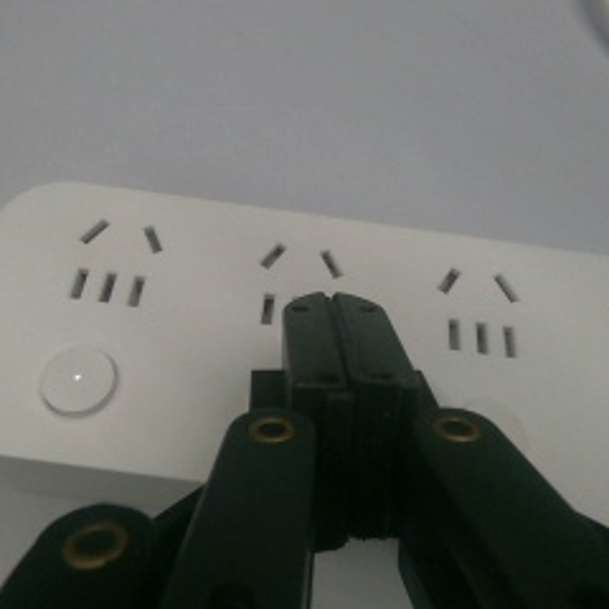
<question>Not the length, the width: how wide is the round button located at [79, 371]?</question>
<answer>approximately 0.014 m</answer>
